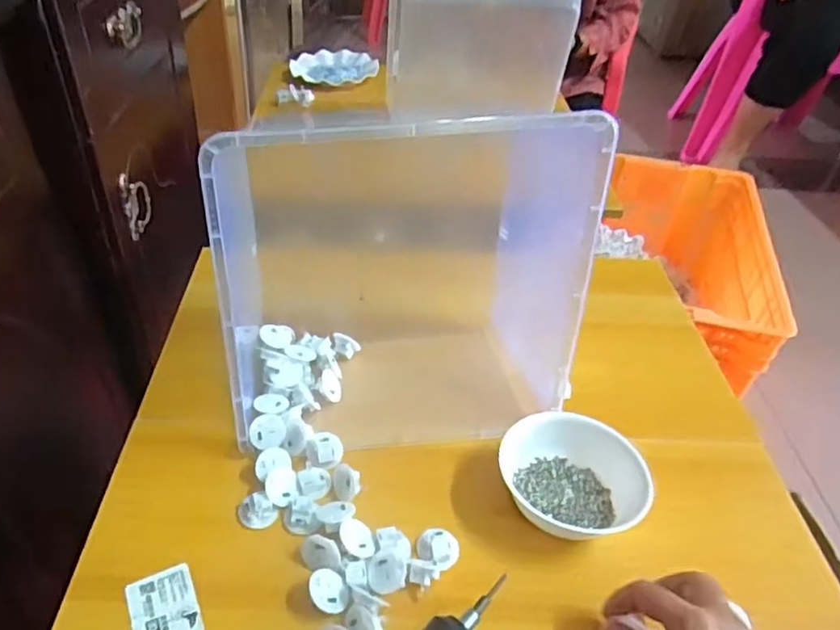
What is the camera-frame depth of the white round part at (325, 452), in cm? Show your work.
Opposite edges: (306, 450), (344, 450)
True size parallel to the image plane ≈ 3.5 cm
Apparent size = 344 - 306 = 38 px
Focal length ≈ 620 px
Distance = focal length * true size / apparent size = 620 * 3.5 / 38 = 57.1 cm
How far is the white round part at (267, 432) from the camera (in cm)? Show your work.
Opposite edges: (248, 432), (286, 432)
True size parallel to the image plane ≈ 3.6 cm
Apparent size = 286 - 248 = 38 px
Distance = focal length * true size / apparent size = 620 * 3.6 / 38 = 58.7 cm
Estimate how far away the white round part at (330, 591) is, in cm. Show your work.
Opposite edges: (328, 568), (328, 614)
True size parallel to the image plane ≈ 3.6 cm
Apparent size = 614 - 568 = 46 px
Distance = focal length * true size / apparent size = 620 * 3.6 / 46 = 48.5 cm
